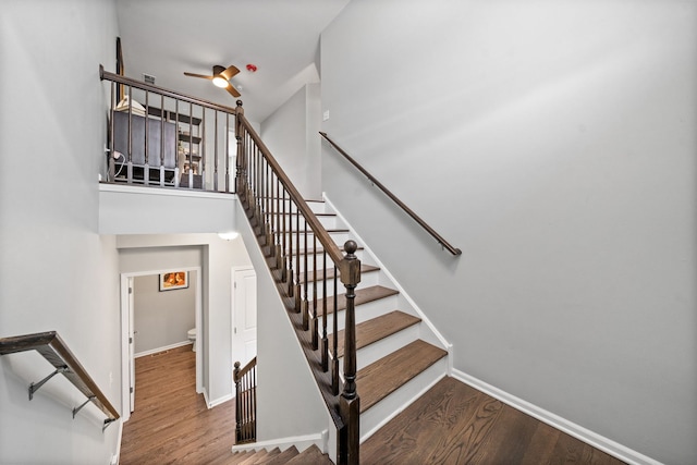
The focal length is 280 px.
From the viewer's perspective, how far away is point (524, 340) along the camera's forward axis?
176cm

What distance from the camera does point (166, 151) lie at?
8.60ft

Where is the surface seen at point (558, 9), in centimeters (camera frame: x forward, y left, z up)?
(162, -120, 128)

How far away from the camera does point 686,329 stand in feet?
4.12

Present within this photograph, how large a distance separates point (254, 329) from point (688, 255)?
4.96 m

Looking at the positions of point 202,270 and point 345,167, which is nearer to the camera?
point 345,167

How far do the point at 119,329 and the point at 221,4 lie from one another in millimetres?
4024

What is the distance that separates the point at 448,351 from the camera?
2.10m

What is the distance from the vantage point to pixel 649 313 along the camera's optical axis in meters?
1.34

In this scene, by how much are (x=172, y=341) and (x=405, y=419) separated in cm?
615

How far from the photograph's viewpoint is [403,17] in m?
2.47

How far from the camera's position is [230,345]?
4.45m

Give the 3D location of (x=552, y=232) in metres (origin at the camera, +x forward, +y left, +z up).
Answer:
(1.64, -1.19, 0.00)

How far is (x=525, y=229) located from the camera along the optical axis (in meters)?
1.75

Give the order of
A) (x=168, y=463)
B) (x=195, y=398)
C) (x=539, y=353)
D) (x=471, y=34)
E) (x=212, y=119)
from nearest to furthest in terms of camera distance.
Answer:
(x=539, y=353) < (x=471, y=34) < (x=168, y=463) < (x=195, y=398) < (x=212, y=119)

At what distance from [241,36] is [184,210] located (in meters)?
2.75

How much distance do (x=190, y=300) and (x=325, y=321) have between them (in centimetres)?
602

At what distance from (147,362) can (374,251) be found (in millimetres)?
5381

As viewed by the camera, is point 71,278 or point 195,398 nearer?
point 71,278

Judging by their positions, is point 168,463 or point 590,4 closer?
point 590,4

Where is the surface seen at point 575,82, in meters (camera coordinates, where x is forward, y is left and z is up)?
(1.56, -1.25, 0.83)

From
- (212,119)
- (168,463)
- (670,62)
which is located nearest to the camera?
(670,62)

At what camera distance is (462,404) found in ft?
5.84
